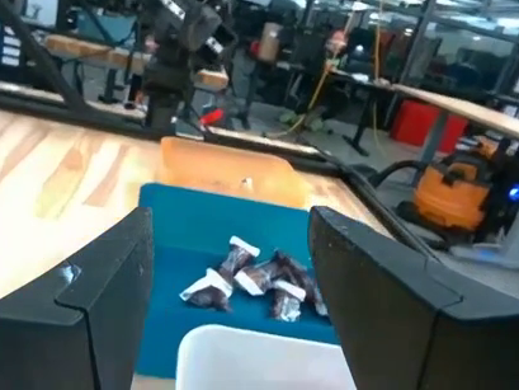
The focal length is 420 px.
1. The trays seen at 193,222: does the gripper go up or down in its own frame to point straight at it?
down
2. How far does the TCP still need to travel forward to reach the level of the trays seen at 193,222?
29.1 centimeters
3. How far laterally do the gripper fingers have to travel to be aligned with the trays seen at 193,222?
2.1 centimeters left
